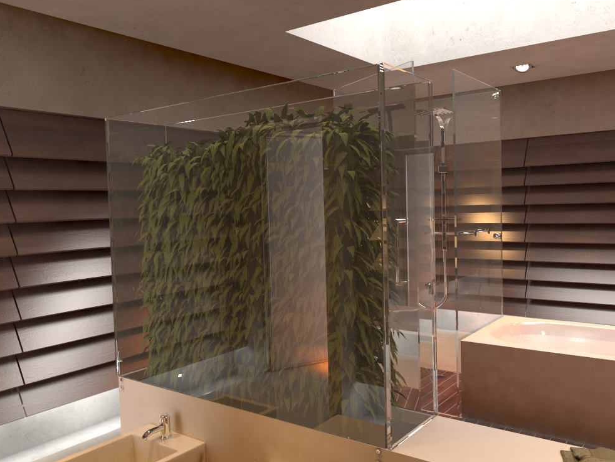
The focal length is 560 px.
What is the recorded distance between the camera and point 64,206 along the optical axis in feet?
11.3

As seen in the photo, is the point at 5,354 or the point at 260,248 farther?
the point at 5,354

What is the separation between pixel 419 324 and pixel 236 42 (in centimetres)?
263

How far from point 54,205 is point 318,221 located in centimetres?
223

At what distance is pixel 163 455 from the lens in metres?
2.24

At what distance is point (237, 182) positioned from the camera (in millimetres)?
2074

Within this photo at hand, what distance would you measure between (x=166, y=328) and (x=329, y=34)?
8.34 feet

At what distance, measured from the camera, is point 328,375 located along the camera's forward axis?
187 cm

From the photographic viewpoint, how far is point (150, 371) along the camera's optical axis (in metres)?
2.45

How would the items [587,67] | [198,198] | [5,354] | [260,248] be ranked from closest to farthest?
[260,248] < [198,198] < [5,354] < [587,67]

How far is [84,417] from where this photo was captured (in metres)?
3.72

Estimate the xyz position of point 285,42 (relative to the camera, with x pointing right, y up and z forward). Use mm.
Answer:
(-151, 1291, 3811)

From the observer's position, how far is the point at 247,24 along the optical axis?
3.41 metres

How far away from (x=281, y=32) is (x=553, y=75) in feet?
9.26

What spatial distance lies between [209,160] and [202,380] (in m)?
0.88

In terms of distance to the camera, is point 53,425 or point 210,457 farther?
point 53,425

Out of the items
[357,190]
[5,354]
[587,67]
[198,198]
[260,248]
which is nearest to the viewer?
[357,190]

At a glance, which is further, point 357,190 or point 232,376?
point 232,376

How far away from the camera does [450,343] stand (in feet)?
14.8

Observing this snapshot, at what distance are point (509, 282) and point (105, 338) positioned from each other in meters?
4.02

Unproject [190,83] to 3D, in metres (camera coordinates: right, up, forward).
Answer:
(-0.91, 1.14, 4.32)

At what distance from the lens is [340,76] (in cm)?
178

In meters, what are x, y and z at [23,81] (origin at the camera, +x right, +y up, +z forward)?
(-1.68, 0.89, 3.28)
